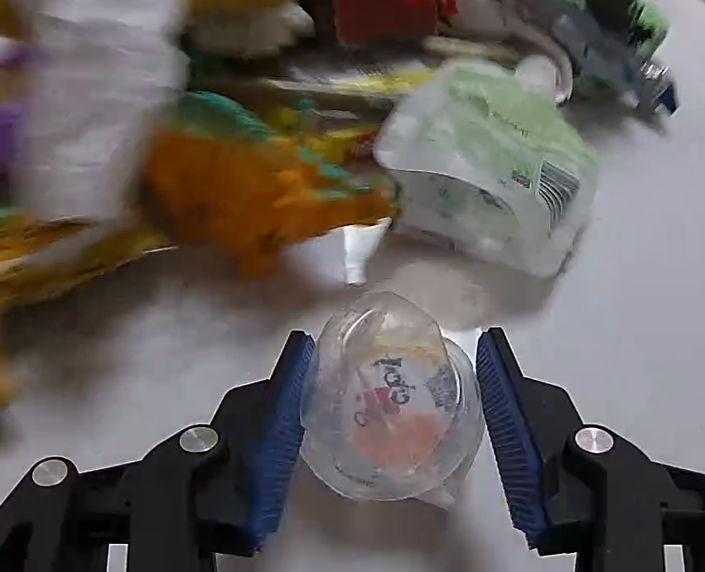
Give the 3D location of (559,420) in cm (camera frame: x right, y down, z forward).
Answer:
(3.7, 2.5, 8.5)

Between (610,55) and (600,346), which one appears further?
(610,55)

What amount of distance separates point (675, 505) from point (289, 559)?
0.304 feet

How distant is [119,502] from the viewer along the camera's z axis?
71 millimetres

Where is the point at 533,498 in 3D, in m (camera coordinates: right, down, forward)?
(0.028, 0.035, 0.073)

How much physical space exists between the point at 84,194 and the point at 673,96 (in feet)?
0.906

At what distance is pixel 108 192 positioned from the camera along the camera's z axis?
0.401ft

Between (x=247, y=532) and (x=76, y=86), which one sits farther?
(x=76, y=86)

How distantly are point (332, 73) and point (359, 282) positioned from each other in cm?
9.1

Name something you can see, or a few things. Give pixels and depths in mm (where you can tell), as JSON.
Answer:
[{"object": "clear plastic cup", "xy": [390, 406]}, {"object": "green-white plastic packet", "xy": [486, 165], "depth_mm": 146}]

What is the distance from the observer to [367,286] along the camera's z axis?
0.548 feet

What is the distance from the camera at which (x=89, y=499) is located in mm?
70

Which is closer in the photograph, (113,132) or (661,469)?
(661,469)

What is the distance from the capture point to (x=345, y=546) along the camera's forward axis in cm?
12.1

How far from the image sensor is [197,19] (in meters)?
0.167

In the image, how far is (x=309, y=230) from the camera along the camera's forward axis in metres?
0.142

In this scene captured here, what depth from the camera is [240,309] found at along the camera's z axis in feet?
0.520

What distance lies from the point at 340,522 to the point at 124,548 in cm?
5.9
